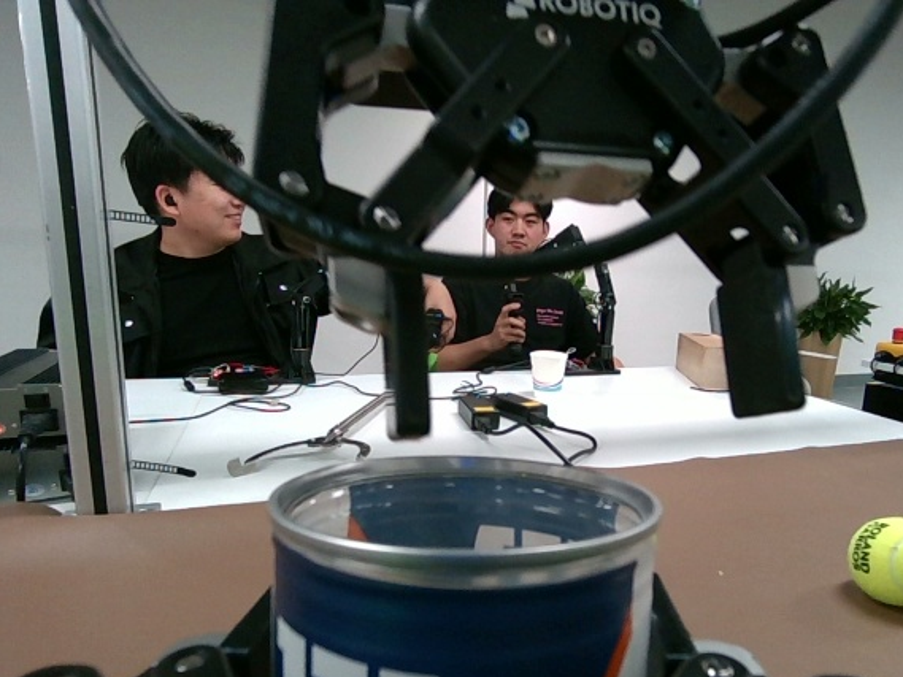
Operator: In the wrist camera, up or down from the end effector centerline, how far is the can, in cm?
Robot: Up: 3.8 cm.
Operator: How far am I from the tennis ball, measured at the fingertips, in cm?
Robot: 42.2 cm.
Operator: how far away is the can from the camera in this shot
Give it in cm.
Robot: 8.8 cm.
